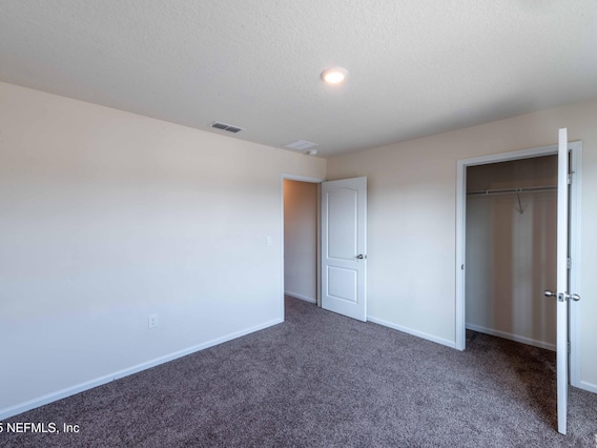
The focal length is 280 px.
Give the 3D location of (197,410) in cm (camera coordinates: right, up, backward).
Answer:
(-75, -138, -205)

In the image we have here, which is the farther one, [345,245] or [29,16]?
[345,245]

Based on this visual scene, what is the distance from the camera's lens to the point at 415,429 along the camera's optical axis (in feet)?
6.07

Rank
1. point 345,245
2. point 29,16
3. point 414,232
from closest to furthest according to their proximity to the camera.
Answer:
point 29,16 → point 414,232 → point 345,245

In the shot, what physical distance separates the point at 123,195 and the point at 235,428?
2.09 meters

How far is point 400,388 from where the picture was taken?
2294 mm

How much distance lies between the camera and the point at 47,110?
214cm

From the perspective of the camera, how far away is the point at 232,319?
10.8 feet

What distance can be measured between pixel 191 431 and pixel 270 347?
126 centimetres

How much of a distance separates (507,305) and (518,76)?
8.52 feet

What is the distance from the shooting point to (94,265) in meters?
2.34

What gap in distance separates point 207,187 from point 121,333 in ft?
5.26

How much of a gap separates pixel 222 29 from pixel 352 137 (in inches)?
81.4

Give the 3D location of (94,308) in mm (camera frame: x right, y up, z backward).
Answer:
(-1721, -714, -2348)

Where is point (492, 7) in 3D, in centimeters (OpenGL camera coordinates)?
(90, 101, -127)

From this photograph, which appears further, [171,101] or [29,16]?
[171,101]

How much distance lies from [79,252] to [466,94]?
10.9 feet

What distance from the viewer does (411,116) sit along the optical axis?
2571 millimetres

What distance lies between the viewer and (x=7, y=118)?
6.57 ft

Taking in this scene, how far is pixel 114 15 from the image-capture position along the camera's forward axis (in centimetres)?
134

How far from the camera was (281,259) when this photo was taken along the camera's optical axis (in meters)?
3.79

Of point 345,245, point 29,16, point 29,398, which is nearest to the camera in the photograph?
point 29,16

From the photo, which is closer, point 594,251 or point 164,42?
point 164,42
